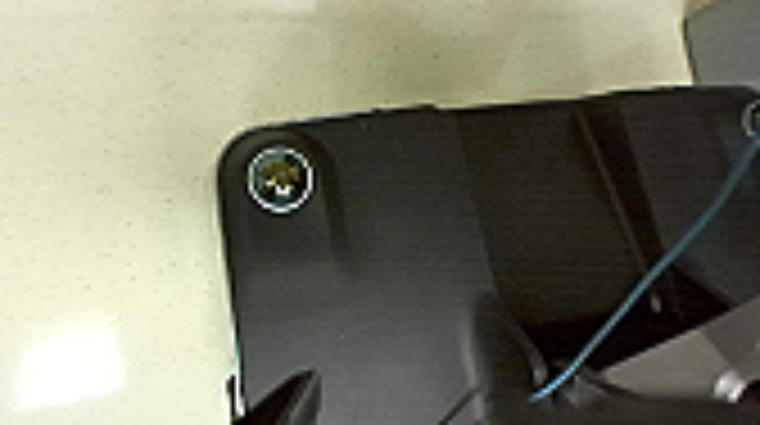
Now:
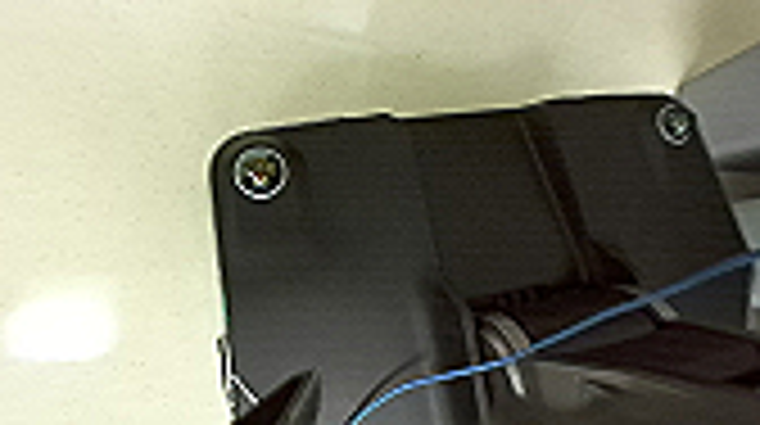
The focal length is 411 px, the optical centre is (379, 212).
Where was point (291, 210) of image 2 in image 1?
[317, 222]
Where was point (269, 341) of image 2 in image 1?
hidden
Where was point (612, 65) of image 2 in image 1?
[656, 46]
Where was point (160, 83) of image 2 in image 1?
[151, 59]
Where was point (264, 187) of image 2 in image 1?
[286, 197]
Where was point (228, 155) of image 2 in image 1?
[239, 157]
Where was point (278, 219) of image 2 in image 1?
[300, 234]
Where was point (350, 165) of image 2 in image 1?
[388, 166]
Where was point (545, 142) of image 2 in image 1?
[611, 138]
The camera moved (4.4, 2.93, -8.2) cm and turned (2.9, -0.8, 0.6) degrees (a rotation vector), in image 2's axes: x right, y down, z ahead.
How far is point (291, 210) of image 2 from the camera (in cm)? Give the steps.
In image 1: (317, 222)
Lens distortion: small
Without the rotation = (317, 222) rotated by (-2.9, 0.8, -0.6) degrees = (323, 243)
Parallax in y = 243 - 210 = 33 px
Pixels from centre = 243 - 212 = 31 px
Depth = (focal length · move down - pixels from centre · move ahead) / parallax = (411 · 2.93 - 31 · (-8.2)) / 33 = (1204.23 - (-254.2)) / 33 = 1458.43 / 33 = 44.2 cm
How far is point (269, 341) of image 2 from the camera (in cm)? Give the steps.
In image 1: hidden, so can't triangulate
Depth ≈ 40.2 cm
